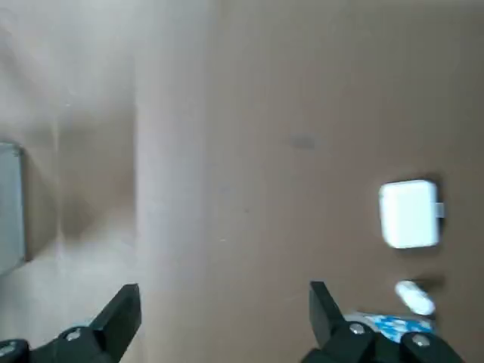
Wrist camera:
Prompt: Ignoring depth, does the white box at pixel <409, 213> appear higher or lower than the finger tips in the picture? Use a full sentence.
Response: The white box at pixel <409, 213> is higher in the picture.

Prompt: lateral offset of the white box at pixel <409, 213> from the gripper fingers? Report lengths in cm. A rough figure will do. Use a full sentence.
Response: I need to move sideways to line up with the white box at pixel <409, 213>, and the move is 27 cm to the right.

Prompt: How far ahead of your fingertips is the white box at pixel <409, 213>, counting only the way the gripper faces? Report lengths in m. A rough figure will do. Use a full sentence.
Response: Looking down the gripper's axis, the fingertips are behind the white box at pixel <409, 213> by 0.31 m.

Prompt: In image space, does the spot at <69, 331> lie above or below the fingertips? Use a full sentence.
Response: In the camera image, the spot at <69, 331> is below the fingertips.

